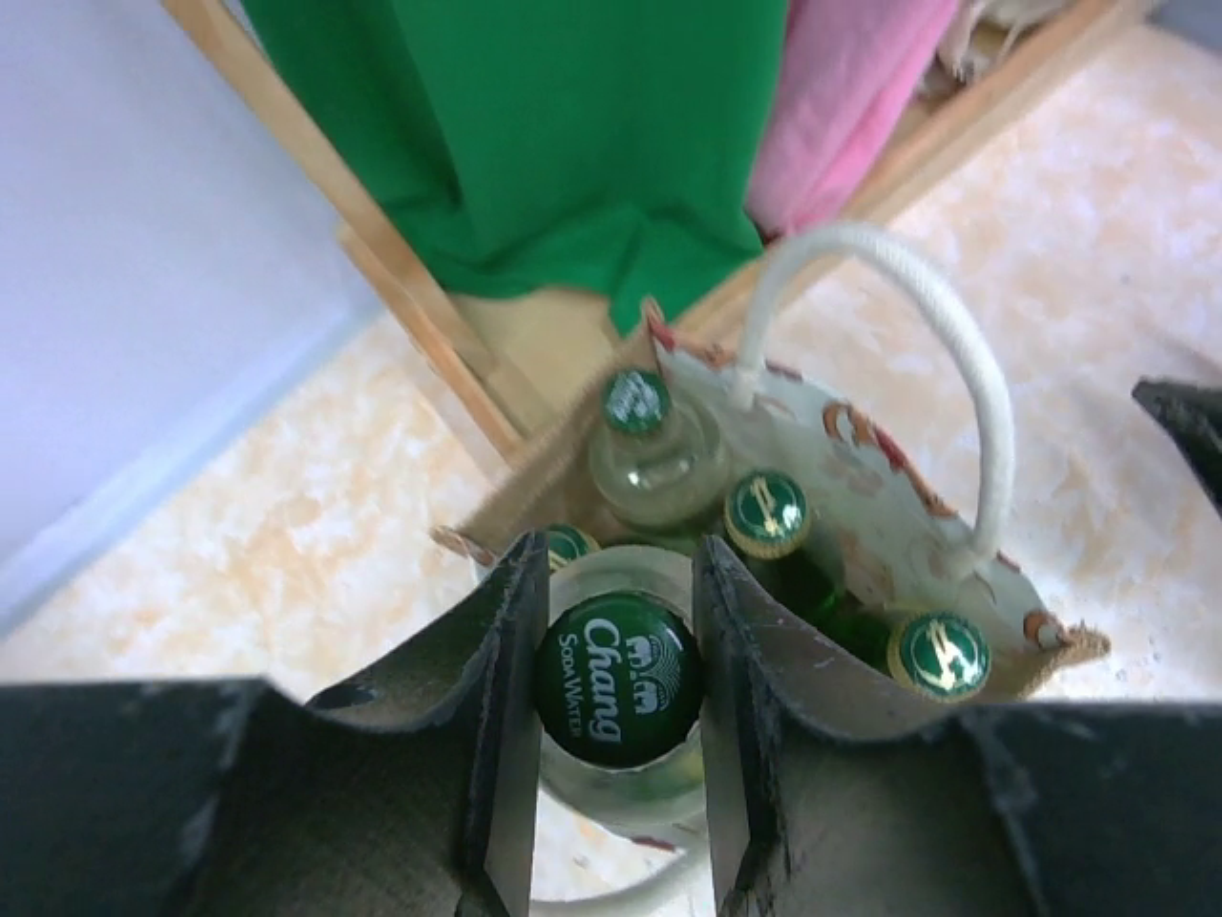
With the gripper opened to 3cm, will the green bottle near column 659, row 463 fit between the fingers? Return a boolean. False
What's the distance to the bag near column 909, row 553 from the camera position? 32.6cm.
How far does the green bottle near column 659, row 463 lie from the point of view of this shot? 31.1cm.
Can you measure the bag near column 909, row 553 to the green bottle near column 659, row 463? 11.8cm.
